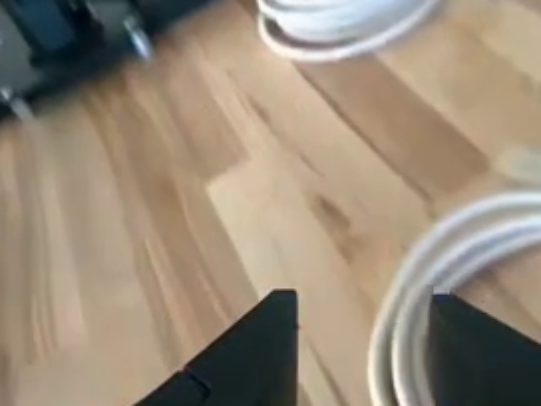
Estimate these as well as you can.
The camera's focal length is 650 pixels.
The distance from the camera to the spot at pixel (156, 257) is 37.0 cm.
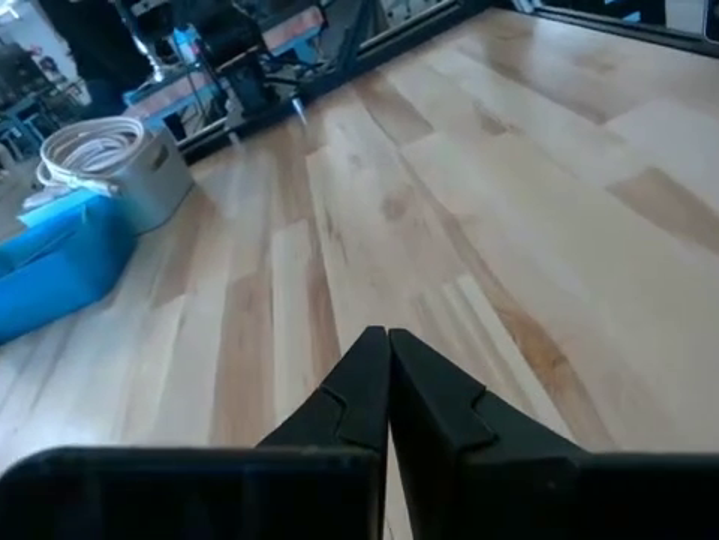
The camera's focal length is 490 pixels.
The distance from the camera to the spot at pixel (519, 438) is 6.1 cm.
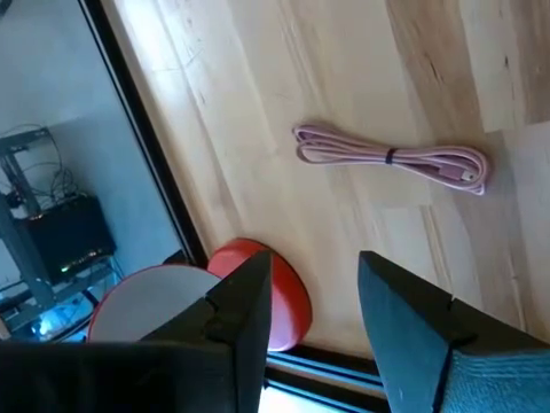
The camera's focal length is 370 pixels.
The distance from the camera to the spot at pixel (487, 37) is 22.5 cm.
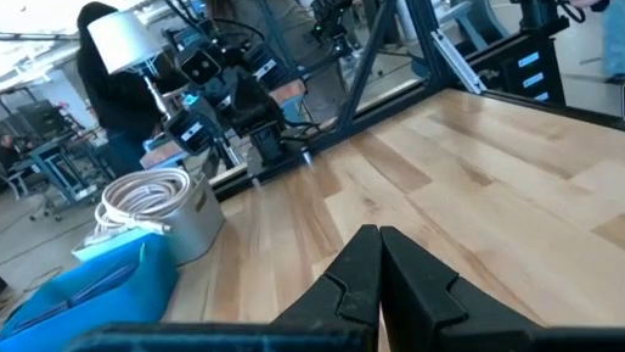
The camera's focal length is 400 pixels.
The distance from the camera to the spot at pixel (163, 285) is 52.2 cm.
